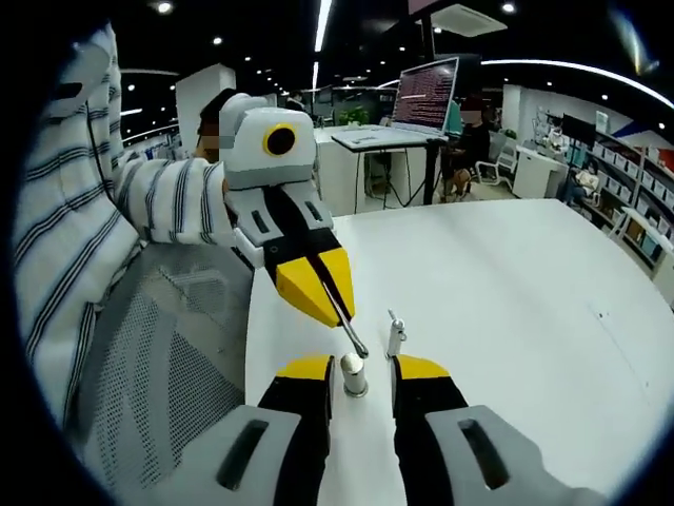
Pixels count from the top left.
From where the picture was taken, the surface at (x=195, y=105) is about 263 centimeters away.
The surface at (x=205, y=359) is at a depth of 22 centimeters.
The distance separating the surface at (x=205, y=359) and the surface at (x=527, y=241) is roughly 65 centimeters.
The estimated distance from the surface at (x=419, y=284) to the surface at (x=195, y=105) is 474 centimeters.
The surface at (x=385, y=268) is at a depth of 37 centimeters.
